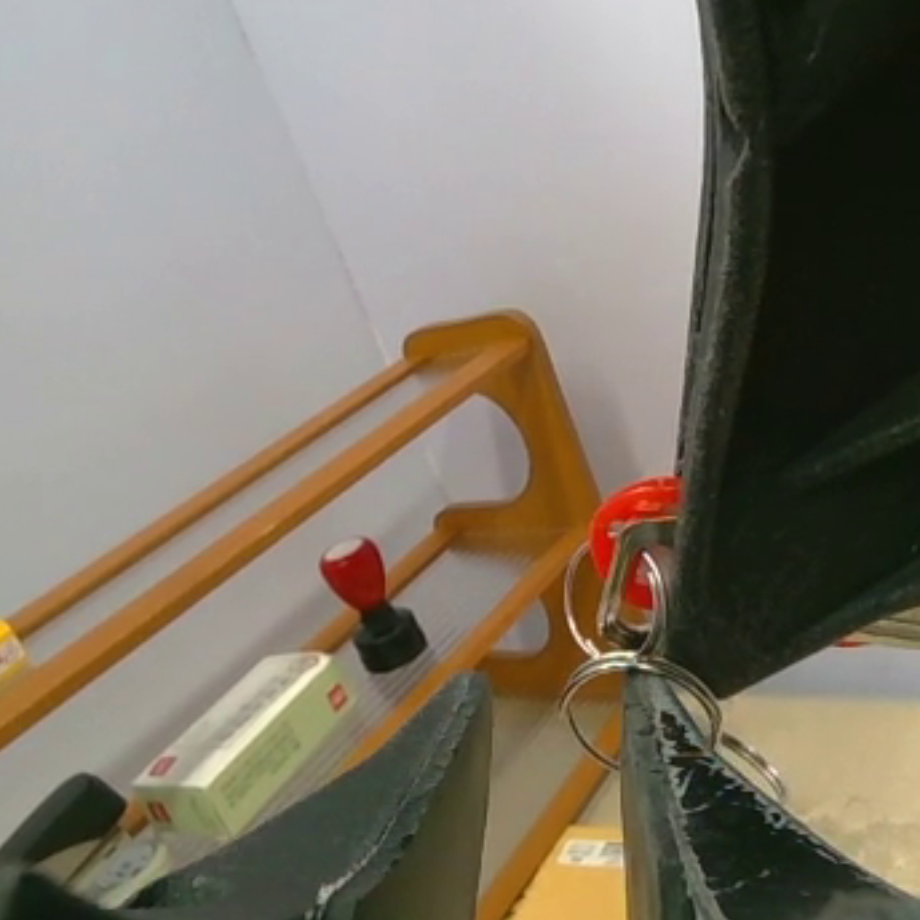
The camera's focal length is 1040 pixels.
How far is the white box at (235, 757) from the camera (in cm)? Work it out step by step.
True span ≈ 11.9 cm
Edges: (166, 827), (333, 661)
Span in pixels = √((333 - 166)² + (827 - 661)²) = 235 px
Distance from the camera = focal length × true span / span in pixels = 1040 × 11.9 / 235 = 52.7 cm
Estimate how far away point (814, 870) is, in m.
0.078
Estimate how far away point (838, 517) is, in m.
0.123
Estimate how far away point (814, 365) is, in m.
0.109
